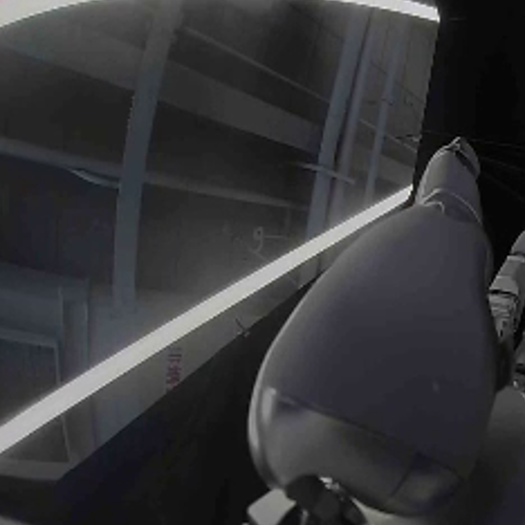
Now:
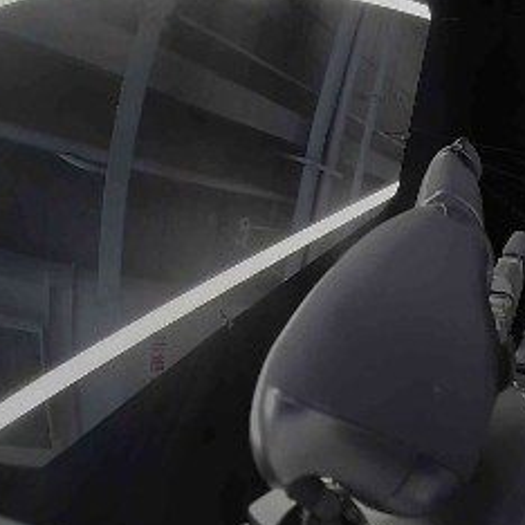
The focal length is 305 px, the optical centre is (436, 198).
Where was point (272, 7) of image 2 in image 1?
[279, 16]
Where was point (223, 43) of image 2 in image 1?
[231, 54]
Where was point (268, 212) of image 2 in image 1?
[281, 220]
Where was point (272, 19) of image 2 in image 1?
[280, 28]
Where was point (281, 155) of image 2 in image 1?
[292, 164]
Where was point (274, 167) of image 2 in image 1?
[285, 175]
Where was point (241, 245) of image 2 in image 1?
[254, 255]
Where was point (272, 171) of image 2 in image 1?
[284, 180]
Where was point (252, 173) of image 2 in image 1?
[264, 183]
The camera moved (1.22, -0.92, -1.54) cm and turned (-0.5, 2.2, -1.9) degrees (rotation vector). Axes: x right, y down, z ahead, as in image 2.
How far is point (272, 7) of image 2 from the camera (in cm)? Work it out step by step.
In image 1: (279, 16)
Lens distortion: too large to triangulate
Estimated depth ≈ 198.8 cm
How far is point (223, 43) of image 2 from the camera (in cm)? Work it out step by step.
In image 1: (231, 54)
Lens distortion: too large to triangulate
Estimated depth ≈ 175.6 cm
